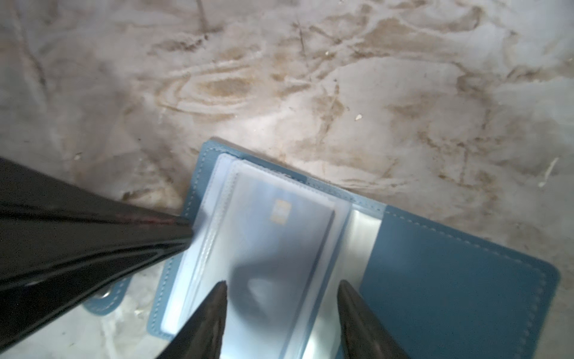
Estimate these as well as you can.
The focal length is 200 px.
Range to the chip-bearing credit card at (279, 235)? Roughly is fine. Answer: 0.10 meters
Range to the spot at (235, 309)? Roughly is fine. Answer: 0.11 meters
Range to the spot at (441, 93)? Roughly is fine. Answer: 0.11 meters
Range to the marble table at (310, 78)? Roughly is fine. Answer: 0.11 meters
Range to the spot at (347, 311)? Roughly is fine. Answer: 0.08 meters
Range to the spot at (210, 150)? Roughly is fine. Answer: 0.11 meters
